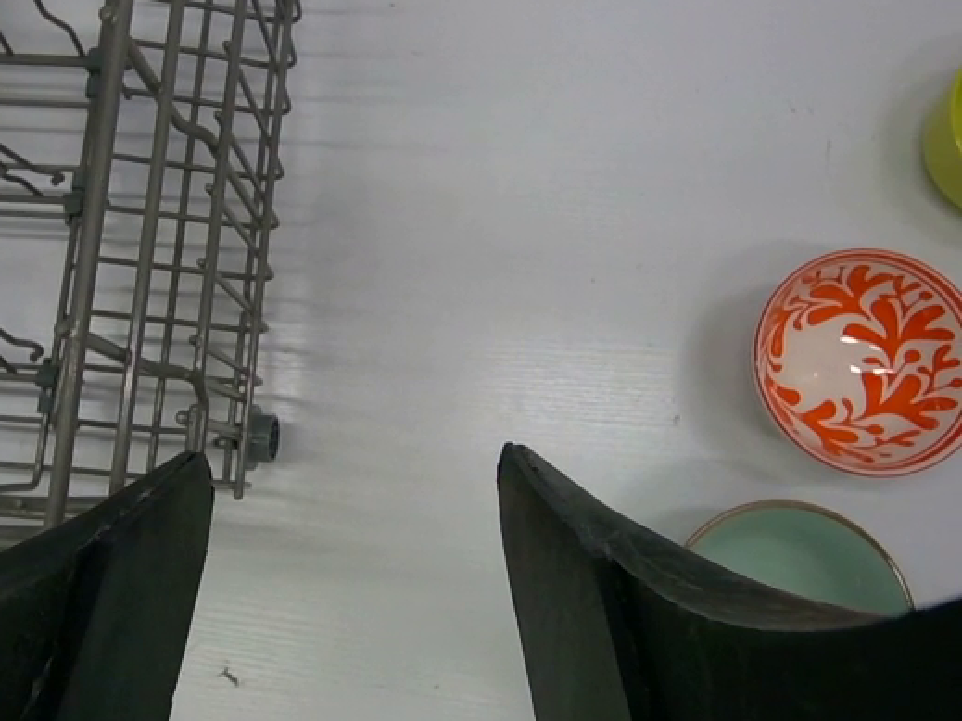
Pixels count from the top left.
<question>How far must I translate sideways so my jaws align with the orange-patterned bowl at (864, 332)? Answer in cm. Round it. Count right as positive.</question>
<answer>27</answer>
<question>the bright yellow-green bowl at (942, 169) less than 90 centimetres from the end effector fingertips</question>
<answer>yes</answer>
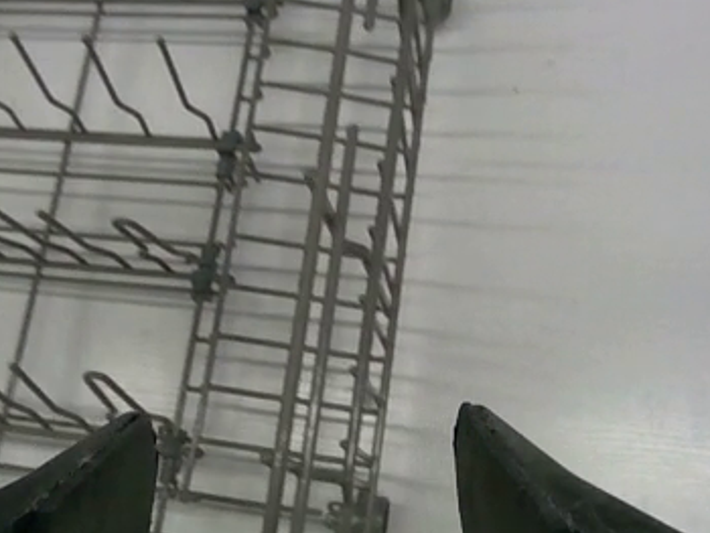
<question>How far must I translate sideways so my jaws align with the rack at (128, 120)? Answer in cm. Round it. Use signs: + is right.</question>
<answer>-13</answer>
